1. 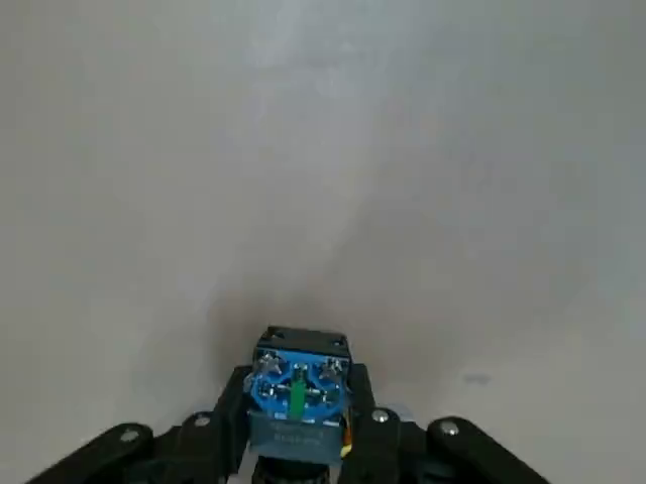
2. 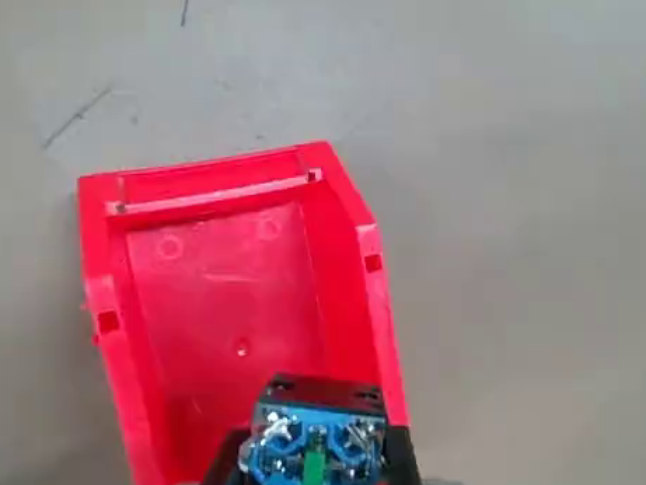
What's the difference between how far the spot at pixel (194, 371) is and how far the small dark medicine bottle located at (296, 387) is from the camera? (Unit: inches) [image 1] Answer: 1.4 inches
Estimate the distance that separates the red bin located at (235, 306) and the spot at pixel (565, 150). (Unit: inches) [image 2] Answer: 8.5 inches
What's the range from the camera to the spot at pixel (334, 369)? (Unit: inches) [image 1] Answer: 5.2 inches
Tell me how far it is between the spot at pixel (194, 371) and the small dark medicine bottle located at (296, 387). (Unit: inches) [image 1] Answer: 2.3 inches
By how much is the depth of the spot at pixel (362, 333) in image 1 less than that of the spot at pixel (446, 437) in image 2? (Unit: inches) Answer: 5.9 inches
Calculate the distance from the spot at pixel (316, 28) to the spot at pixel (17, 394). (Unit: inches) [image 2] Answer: 9.0 inches
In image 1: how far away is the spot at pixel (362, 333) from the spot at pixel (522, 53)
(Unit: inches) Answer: 5.2 inches
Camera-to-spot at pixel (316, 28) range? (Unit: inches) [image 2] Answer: 11.0 inches
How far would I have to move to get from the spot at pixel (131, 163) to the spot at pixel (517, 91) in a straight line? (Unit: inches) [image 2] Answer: 8.5 inches
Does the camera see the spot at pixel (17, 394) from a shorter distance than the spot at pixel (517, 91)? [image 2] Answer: yes
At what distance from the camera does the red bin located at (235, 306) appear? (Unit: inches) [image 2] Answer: 10.8 inches
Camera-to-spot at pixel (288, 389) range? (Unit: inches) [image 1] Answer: 5.2 inches
